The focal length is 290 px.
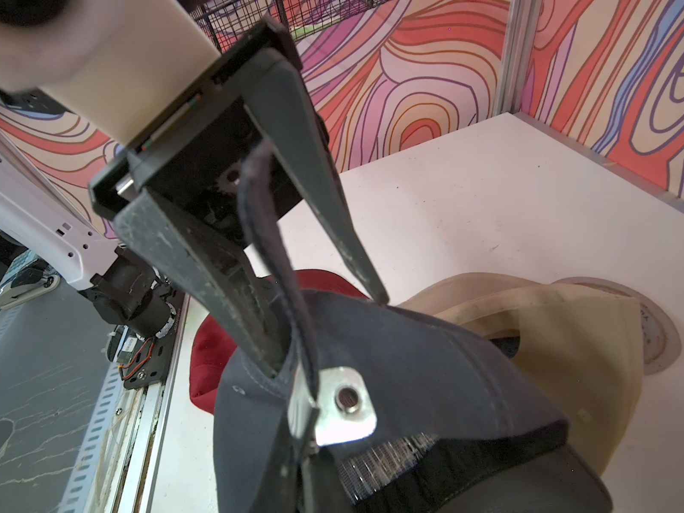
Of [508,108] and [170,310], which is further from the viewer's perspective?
[508,108]

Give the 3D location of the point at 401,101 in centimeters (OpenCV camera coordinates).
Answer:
(12.2, -31.1, 64.1)

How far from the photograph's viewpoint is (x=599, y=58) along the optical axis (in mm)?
501

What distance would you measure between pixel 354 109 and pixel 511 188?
0.336m

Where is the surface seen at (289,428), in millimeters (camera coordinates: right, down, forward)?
(-15, 43, 76)

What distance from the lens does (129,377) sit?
39.6 centimetres

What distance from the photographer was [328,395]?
0.079m

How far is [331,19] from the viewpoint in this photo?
19.04 inches

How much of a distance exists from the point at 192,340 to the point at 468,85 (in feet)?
2.348

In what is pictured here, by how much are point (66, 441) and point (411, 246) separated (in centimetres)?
57.4

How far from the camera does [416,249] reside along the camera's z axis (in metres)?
0.471

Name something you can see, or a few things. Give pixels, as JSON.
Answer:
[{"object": "silver metal buckle", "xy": [345, 407]}]

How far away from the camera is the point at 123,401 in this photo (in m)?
0.385

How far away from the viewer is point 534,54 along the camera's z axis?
0.602 meters

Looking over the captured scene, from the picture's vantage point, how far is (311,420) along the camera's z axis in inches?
2.83

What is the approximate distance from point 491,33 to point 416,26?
0.152 metres

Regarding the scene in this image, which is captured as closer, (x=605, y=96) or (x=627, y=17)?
(x=627, y=17)

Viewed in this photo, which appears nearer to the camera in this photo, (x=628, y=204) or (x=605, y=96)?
(x=628, y=204)
